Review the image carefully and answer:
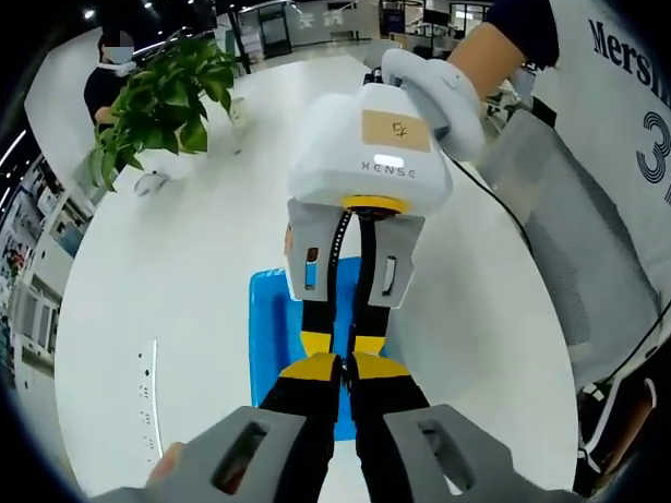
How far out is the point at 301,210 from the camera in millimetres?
135

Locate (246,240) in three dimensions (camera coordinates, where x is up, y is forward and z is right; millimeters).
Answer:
(16, 320, -132)

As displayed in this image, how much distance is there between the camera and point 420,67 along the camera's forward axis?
0.219ft

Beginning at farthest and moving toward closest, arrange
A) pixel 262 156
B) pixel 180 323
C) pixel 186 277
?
pixel 262 156 > pixel 186 277 > pixel 180 323

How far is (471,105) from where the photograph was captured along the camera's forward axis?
68 millimetres

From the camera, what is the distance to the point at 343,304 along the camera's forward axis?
25.1 cm

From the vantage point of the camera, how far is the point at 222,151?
488 millimetres

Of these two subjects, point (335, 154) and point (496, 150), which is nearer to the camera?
point (335, 154)

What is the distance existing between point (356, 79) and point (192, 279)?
2.903ft

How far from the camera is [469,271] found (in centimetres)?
25.7

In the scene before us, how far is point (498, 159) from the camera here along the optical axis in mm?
319

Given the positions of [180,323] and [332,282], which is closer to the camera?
[332,282]

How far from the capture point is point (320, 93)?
2.083ft

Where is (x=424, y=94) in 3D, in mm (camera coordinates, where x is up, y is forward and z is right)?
(65, 74, 37)

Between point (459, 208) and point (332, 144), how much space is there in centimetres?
30.8

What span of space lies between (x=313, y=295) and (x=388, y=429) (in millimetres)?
101

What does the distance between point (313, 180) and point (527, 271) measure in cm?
32.8
